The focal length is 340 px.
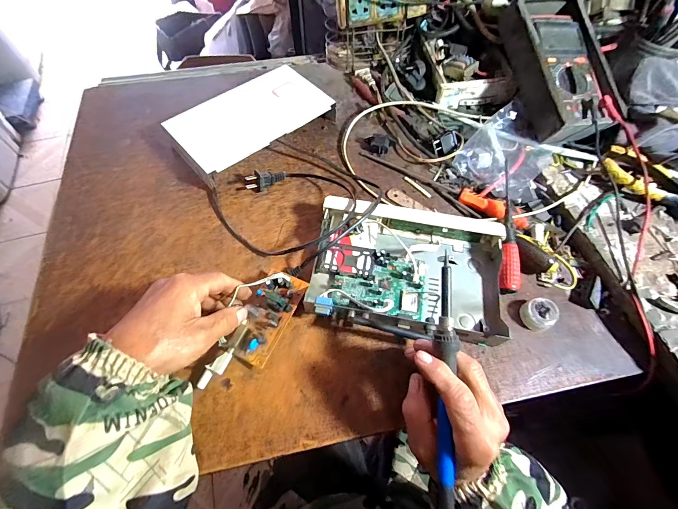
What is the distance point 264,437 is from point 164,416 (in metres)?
0.094

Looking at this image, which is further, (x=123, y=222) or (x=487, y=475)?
(x=123, y=222)

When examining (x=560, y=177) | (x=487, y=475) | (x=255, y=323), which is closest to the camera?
(x=487, y=475)

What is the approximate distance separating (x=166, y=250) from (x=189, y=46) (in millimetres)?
1998

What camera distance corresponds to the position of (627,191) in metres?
0.439

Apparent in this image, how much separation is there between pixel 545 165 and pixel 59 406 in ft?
1.919

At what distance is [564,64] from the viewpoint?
1.592 feet

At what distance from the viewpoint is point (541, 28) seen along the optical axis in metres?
0.491

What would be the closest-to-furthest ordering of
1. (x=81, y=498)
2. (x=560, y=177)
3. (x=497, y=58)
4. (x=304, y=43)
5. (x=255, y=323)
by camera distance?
(x=81, y=498) → (x=255, y=323) → (x=560, y=177) → (x=497, y=58) → (x=304, y=43)

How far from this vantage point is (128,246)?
42.2 centimetres

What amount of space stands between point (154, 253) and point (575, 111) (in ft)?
1.950

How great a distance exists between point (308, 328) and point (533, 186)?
36.0 cm

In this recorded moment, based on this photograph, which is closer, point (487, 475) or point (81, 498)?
point (81, 498)

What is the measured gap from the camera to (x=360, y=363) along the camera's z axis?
1.188ft

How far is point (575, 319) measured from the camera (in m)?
0.398

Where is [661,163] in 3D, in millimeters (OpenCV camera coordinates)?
(416, -117, 436)

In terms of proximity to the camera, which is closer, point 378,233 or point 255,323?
point 255,323

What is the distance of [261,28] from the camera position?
1.682 m

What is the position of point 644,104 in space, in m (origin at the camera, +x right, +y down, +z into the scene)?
(0.417, -0.205, 0.462)

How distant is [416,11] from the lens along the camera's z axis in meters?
0.519

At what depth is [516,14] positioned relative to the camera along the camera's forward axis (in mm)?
487

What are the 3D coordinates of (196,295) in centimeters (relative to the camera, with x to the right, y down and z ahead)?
(-13.0, 3.7, 30.8)

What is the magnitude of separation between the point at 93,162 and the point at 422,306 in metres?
0.501
